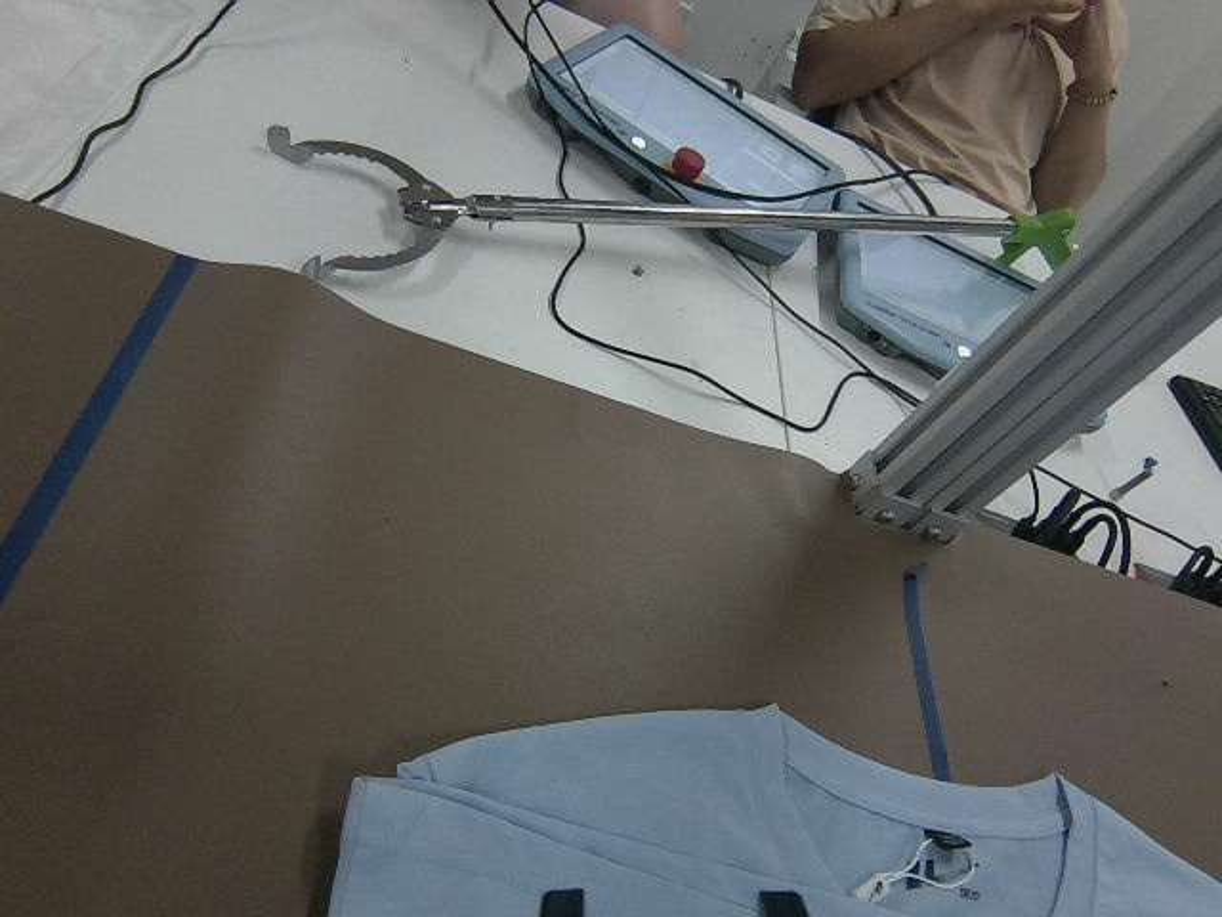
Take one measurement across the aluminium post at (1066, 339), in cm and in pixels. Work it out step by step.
Real span: about 6.4 cm
Edges: (1031, 301), (1120, 396)
Apparent span = sqrt((1120 - 1031)^2 + (396 - 301)^2) = 130 px
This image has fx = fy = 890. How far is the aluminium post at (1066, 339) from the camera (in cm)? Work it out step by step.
Distance = focal length * real span / apparent span = 890 * 6.4 / 130 = 43.8 cm
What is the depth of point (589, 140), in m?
0.812
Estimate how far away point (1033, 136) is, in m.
1.371
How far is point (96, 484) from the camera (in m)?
0.335
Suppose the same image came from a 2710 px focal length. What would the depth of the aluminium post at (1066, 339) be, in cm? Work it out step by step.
Distance = focal length * real span / apparent span = 2710 * 6.4 / 130 = 133.4 cm
